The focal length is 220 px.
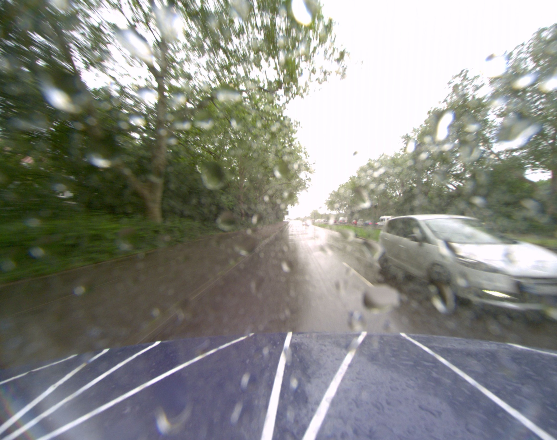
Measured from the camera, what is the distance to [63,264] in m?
6.29

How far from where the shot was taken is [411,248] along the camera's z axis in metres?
4.78

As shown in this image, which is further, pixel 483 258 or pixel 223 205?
pixel 223 205

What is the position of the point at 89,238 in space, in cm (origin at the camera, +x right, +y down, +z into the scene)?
(-569, 58, 697)

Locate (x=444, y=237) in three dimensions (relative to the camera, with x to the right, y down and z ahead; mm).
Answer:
(4233, 433, 5368)

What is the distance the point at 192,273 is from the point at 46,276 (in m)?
3.35

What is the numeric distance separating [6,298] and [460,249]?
9011 millimetres

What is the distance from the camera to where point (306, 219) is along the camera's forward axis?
2218 inches

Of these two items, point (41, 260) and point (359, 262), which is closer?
point (41, 260)

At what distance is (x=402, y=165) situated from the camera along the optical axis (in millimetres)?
36279

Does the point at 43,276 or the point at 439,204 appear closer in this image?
the point at 43,276

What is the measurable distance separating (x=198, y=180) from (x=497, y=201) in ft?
119

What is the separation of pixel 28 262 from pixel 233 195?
18945mm

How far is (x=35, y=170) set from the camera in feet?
73.8

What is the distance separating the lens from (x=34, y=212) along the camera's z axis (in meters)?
7.97

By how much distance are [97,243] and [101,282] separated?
2.16 meters

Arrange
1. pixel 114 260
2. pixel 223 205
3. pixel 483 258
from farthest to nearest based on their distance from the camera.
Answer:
pixel 223 205 → pixel 114 260 → pixel 483 258

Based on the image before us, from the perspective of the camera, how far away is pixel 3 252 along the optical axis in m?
5.11

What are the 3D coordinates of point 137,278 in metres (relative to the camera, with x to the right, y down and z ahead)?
(-3.76, 1.57, 6.13)

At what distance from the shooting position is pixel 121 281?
19.0 feet

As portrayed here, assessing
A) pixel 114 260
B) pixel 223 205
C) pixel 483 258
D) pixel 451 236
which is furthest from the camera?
pixel 223 205

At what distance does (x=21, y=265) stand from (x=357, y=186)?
64812 millimetres

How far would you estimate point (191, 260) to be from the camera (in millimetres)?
8520
